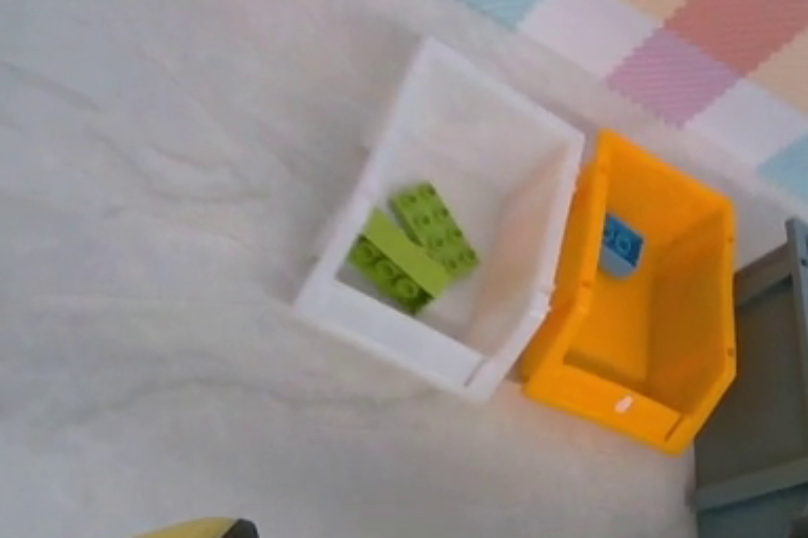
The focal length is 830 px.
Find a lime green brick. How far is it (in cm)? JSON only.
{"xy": [418, 205], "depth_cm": 51.9}
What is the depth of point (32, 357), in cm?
38.0
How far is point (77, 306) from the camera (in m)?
0.399
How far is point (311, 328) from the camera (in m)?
0.461
